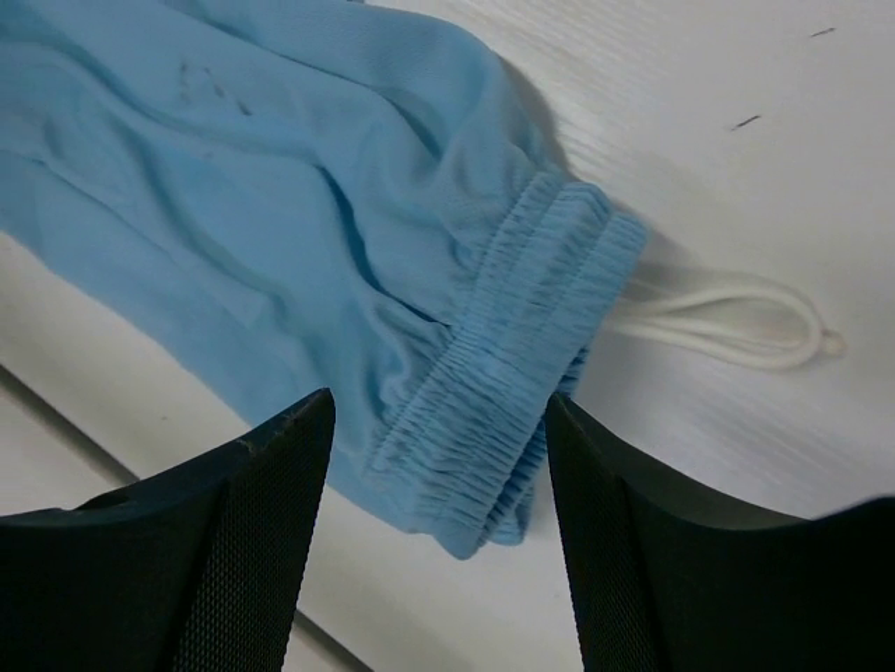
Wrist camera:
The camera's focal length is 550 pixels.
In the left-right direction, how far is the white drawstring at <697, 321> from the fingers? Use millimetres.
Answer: Just about 102 mm right.
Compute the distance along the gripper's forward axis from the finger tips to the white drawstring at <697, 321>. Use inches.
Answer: Roughly 2.6 in.
